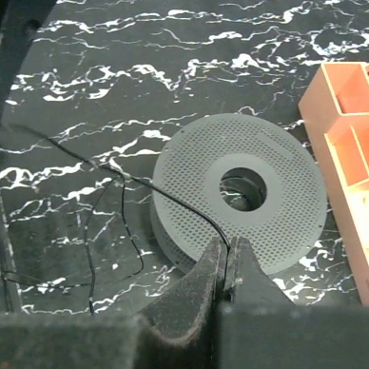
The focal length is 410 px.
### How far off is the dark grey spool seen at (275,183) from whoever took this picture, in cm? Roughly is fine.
46 centimetres

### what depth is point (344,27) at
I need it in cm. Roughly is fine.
69 centimetres

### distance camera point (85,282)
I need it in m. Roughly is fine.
0.46 metres

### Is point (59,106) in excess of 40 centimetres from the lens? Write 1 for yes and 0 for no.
1

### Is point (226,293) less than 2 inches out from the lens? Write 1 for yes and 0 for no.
0

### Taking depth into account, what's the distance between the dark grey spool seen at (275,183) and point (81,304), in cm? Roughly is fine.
25 centimetres

